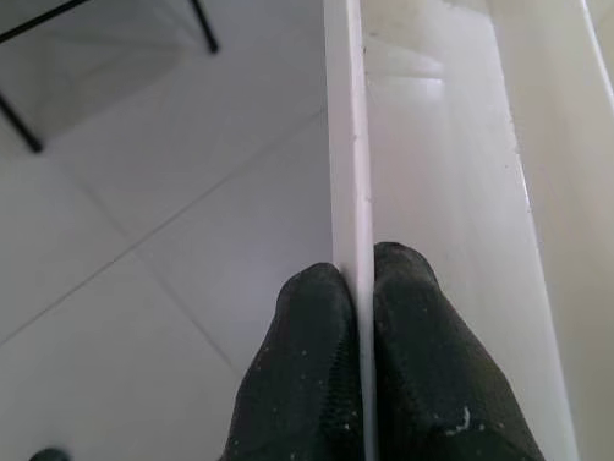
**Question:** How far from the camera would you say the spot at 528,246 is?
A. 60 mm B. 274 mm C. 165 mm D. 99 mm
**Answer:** C.

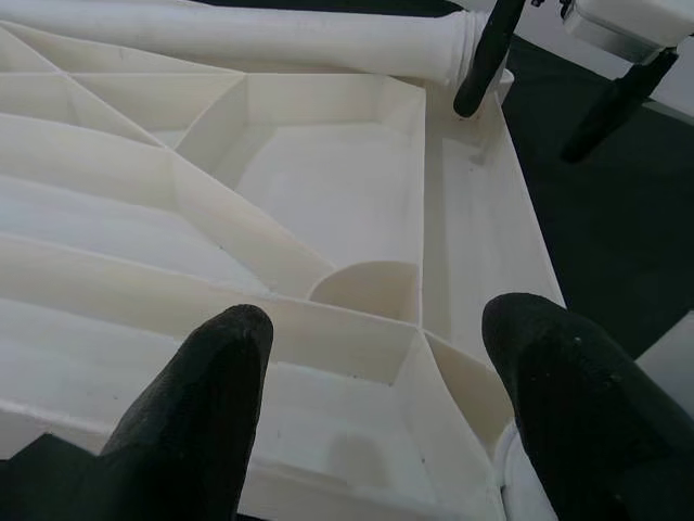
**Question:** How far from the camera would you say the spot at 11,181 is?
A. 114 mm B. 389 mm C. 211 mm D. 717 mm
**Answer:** C.

